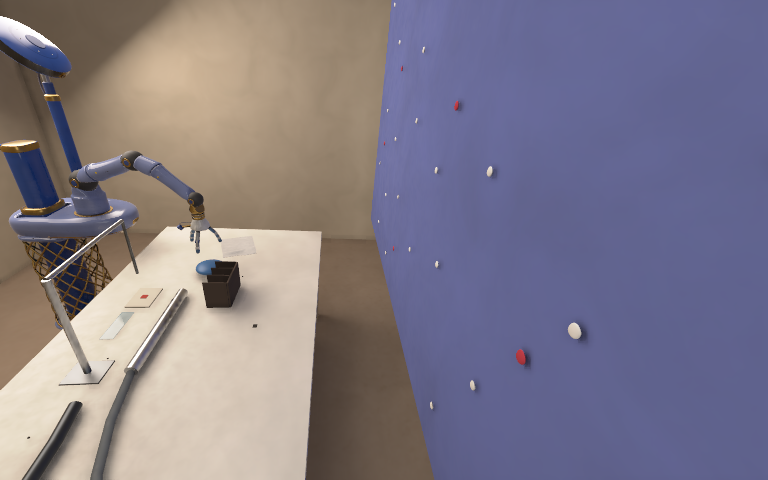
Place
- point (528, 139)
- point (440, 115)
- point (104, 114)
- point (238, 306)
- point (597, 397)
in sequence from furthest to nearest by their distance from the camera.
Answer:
point (104, 114) > point (238, 306) > point (440, 115) > point (528, 139) > point (597, 397)

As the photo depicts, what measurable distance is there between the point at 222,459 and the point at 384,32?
3149 mm

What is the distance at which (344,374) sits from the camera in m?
2.118

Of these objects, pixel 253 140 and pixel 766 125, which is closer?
pixel 766 125

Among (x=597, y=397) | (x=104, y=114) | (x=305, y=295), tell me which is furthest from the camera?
(x=104, y=114)

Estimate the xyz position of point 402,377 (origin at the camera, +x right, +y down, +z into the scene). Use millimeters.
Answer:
(122, 909, 2145)

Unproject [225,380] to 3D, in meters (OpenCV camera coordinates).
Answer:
(-0.578, 0.512, 1.184)

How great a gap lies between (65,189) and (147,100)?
124.6cm

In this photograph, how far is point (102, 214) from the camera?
1703 mm

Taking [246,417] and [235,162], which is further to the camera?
[235,162]

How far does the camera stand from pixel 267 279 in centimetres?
174.3

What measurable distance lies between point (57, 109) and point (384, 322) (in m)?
2.303

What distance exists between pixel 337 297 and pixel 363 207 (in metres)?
1.189

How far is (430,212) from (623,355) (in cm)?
78.1

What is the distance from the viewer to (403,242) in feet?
4.930

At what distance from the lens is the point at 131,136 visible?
296.5cm

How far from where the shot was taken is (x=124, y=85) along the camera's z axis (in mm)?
2775

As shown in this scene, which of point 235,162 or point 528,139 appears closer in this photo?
point 528,139

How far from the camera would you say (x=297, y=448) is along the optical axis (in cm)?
100.3

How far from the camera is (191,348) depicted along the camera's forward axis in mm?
1293

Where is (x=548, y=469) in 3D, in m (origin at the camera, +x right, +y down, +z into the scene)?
(0.254, 0.354, 0.500)

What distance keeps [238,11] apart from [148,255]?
2.118 meters

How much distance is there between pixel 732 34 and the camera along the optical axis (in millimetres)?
285
